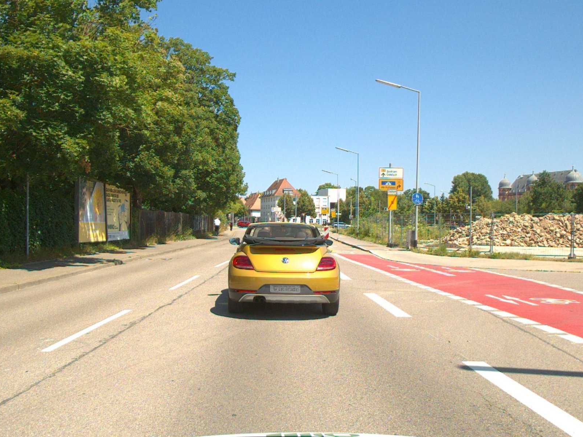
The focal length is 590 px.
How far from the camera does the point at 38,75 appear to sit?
14.9 m

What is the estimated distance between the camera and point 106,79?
15.8 meters

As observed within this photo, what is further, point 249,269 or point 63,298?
point 63,298

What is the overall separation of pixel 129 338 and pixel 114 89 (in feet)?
33.2

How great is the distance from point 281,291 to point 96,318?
129 inches

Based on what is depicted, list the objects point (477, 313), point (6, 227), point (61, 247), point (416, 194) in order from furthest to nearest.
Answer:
point (416, 194), point (61, 247), point (6, 227), point (477, 313)

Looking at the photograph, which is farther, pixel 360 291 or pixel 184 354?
pixel 360 291

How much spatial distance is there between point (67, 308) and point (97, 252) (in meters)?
15.0

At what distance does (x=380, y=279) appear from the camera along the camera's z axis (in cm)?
1628

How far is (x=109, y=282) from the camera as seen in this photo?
1502 centimetres

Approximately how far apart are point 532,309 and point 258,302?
220 inches

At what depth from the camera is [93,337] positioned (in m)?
7.86

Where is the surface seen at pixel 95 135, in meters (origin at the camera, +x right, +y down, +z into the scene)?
(-5.42, -2.19, 16.15)

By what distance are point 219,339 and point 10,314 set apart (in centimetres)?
427

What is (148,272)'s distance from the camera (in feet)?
58.5

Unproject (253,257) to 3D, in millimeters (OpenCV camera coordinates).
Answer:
(-566, 556, 8730)

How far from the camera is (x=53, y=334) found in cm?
801

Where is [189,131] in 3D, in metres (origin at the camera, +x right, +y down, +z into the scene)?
(-5.78, -4.69, 33.26)

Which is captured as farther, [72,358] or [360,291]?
[360,291]

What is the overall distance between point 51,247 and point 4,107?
7.04 meters

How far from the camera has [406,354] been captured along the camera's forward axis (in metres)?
6.96

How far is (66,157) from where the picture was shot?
15.1m

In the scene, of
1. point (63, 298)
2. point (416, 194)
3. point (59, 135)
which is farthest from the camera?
point (416, 194)
